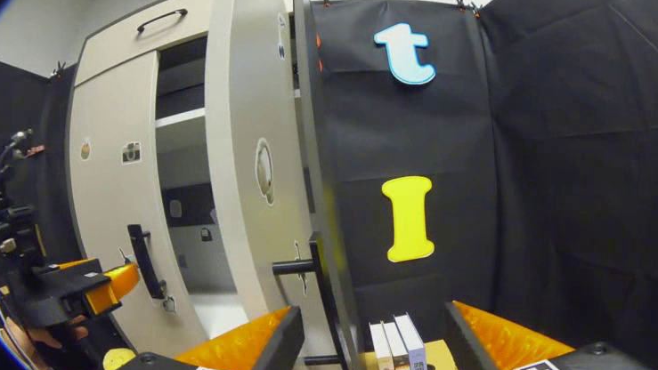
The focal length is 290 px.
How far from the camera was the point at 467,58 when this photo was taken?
91.8cm

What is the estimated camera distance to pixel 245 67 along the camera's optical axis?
187 millimetres

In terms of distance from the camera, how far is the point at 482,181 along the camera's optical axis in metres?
0.91

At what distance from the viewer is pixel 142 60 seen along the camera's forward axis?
1.281 feet

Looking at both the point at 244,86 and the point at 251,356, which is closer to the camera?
the point at 251,356

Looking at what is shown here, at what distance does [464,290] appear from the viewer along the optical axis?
2.933ft

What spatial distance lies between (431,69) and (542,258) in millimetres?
858

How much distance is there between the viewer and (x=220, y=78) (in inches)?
6.00

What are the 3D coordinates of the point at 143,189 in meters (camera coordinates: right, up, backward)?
(-0.297, -0.008, -0.387)

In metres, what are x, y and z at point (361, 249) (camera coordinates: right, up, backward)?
(0.097, -0.230, -0.870)

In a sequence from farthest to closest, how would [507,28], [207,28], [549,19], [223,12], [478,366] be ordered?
1. [507,28]
2. [549,19]
3. [207,28]
4. [223,12]
5. [478,366]

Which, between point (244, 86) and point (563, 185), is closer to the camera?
point (244, 86)

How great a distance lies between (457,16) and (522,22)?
0.944ft

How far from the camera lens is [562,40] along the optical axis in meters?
0.57

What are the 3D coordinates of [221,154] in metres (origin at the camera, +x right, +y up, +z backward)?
(-0.062, 0.019, -0.154)

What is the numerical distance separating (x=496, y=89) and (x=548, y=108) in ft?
0.95

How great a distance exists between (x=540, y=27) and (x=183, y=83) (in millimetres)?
1183

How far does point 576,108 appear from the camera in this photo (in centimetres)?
58.5

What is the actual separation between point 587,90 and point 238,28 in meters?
0.90

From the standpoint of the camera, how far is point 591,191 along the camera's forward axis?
1.834 ft

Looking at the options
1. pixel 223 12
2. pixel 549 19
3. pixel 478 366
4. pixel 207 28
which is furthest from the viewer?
pixel 549 19

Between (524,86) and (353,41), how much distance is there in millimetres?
649

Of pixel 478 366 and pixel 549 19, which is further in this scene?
pixel 549 19
